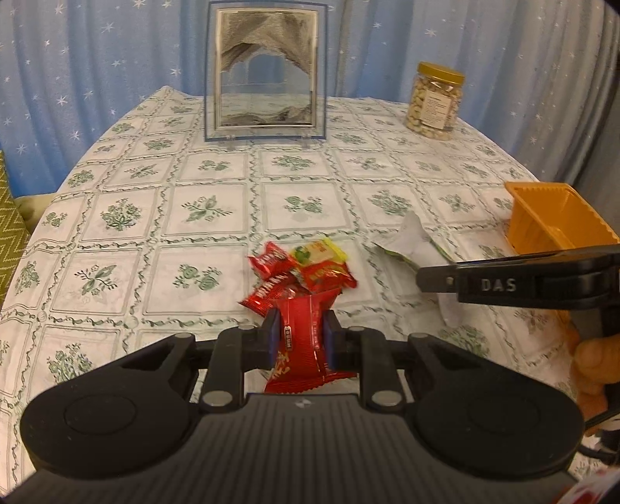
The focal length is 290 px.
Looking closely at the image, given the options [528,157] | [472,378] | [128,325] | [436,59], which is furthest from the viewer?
[528,157]

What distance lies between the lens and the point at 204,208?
285mm

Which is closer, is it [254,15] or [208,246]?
[208,246]

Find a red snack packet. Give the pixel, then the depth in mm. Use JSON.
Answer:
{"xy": [305, 365], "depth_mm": 135}

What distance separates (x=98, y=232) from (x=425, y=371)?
0.31 meters

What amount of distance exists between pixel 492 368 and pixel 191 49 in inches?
29.29

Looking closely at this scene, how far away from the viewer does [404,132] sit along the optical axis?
0.49 metres

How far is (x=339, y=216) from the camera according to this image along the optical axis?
0.29 metres

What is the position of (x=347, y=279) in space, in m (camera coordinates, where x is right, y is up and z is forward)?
(0.034, -0.026, 0.217)

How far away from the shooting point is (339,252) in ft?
0.82

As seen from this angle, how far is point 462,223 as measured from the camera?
30.5 cm

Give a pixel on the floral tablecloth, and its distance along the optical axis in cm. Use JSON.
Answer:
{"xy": [116, 213], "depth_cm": 26.9}

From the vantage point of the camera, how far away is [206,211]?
0.928 feet

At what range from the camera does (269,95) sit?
14.35 inches

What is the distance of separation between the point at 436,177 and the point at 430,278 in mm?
246

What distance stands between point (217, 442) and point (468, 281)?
5.33 inches

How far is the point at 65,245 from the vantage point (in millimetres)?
230

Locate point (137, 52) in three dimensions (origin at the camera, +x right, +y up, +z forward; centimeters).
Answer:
(-39.6, 46.1, 49.5)

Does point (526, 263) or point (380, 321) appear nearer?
point (526, 263)
